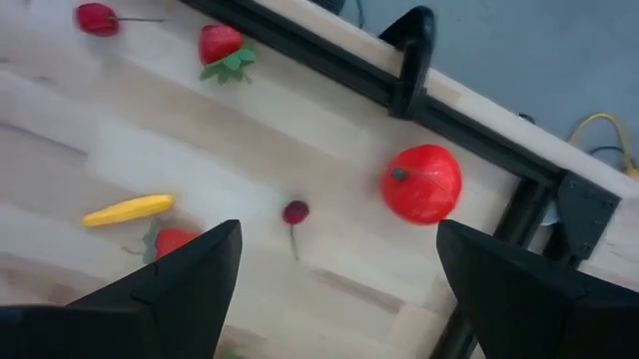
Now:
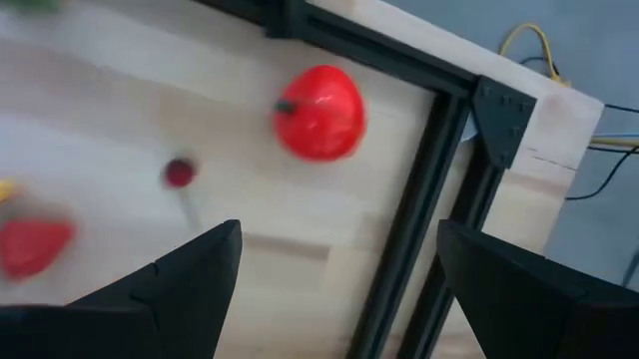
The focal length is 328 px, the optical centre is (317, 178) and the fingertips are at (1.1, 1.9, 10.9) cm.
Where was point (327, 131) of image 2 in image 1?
[428, 200]
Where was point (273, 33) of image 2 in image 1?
[394, 113]
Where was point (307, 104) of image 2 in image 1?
[416, 175]
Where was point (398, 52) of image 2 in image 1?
[494, 141]
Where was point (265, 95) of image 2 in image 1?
[376, 160]
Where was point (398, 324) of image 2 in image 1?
out of view
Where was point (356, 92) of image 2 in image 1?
[458, 170]
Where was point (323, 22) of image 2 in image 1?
[437, 110]
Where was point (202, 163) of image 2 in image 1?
[313, 207]
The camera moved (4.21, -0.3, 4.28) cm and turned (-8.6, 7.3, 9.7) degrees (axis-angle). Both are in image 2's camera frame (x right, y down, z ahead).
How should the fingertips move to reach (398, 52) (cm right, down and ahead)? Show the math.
In image 1: (494, 141)
Lens distortion: small
Corrected for the turn = (494, 141) rotated by (8.6, -7.3, -9.7) degrees = (436, 68)
Shift in x = 436 - 398 = 38 px
Pixels from centre = 436 - 317 = 119 px
Depth = (focal length · move right - pixels from centre · move ahead) / shift = (328 · 4.21 - 119 · 4.28) / 38 = (1380.88 - 509.32) / 38 = 871.56 / 38 = 22.9 cm
Right of the camera = (x - centre x) · depth / focal length = (398 - 317) · 22.9 / 328 = 5.7 cm
Down from the camera = (y - centre y) · depth / focal length = (52 - 178) · 22.9 / 328 = -8.8 cm
Offset = (right, down, depth) - fingertips = (5.7, -8.8, 22.9) - (1.1, 1.9, 10.9) = (4.6, -10.7, 12.0) cm
Would closing now pinch that exact spot? no
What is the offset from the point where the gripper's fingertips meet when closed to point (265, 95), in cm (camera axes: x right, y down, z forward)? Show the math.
In image 1: (376, 160)
Lens distortion: small
Corrected for the turn = (376, 160) rotated by (8.6, -7.3, -9.7) degrees = (326, 104)
Shift in x = 326 - 265 = 61 px
Pixels from centre = 326 - 317 = 9 px
Depth = (focal length · move right - pixels from centre · move ahead) / shift = (328 · 4.21 - 9 · 4.28) / 61 = (1380.88 - 38.52) / 61 = 1342.36 / 61 = 22.0 cm
Right of the camera = (x - centre x) · depth / focal length = (265 - 317) · 22.0 / 328 = -3.5 cm
Down from the camera = (y - centre y) · depth / focal length = (95 - 178) · 22.0 / 328 = -5.6 cm
Offset = (right, down, depth) - fingertips = (-3.5, -5.6, 22.0) - (1.1, 1.9, 10.9) = (-4.6, -7.5, 11.1) cm
Would closing now pinch that exact spot? no
